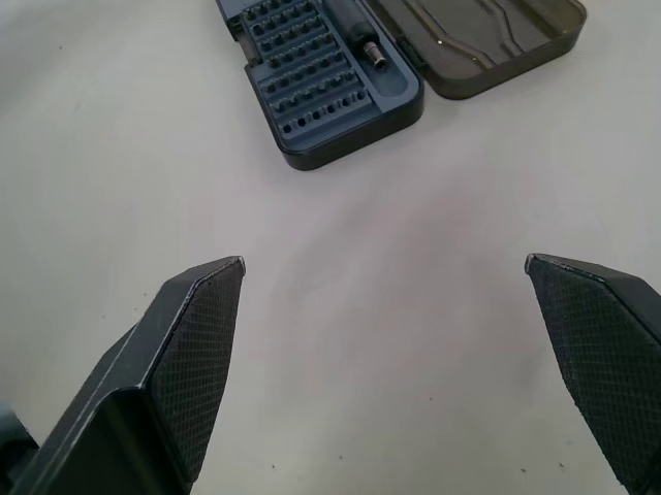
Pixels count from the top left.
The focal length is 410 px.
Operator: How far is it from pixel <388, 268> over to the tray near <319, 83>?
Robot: 0.103 m.
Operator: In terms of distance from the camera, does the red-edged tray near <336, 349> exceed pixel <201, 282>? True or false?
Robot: Not found.
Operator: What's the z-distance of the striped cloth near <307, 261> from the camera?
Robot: Not in this picture.
